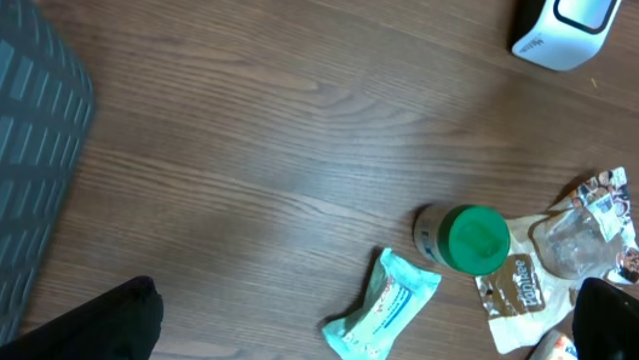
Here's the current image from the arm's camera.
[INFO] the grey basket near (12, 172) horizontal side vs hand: left
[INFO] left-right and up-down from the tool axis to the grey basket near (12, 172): 9 inches left and 2 inches down
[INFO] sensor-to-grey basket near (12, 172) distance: 10 inches
